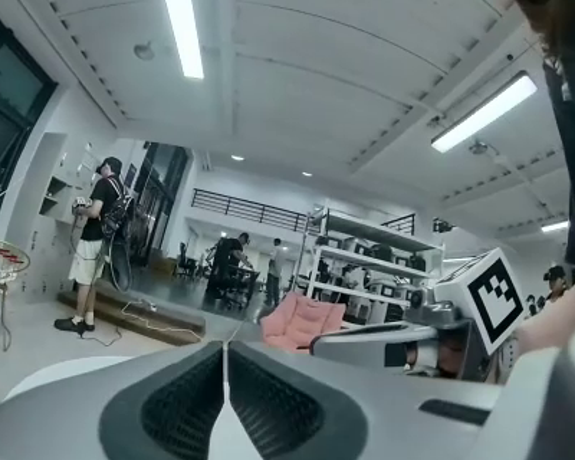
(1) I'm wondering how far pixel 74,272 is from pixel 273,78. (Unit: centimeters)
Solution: About 279.4 cm
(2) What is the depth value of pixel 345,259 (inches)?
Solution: About 114.8 in
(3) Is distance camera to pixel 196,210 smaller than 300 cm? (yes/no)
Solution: No
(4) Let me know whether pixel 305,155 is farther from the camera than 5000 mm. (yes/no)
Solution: No
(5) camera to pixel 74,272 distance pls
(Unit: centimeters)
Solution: About 132.7 cm
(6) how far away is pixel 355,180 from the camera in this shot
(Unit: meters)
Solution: About 3.560 m
